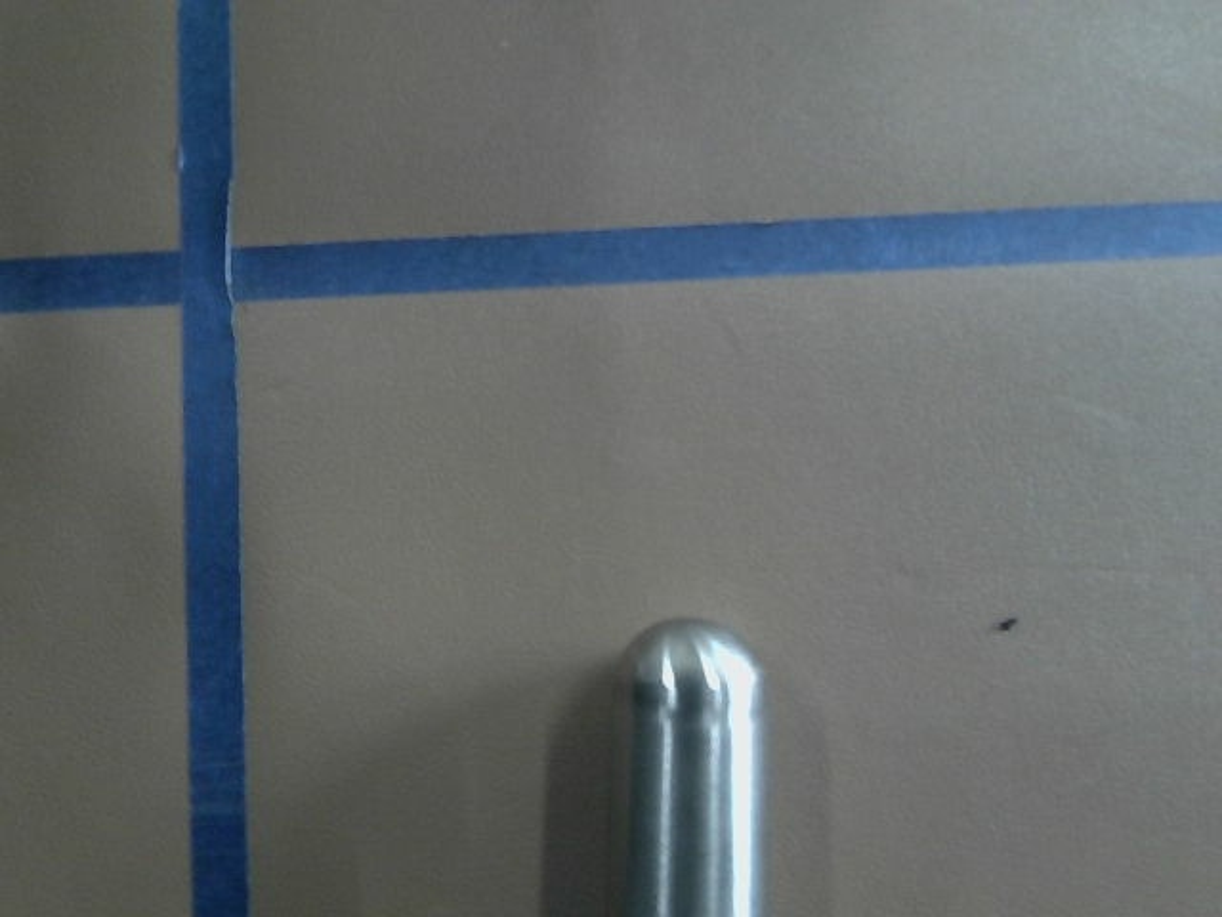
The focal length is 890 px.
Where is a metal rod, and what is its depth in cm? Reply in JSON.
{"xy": [690, 782], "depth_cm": 13.4}
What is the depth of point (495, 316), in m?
0.156
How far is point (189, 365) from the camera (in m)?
0.157
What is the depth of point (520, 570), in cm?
15.3
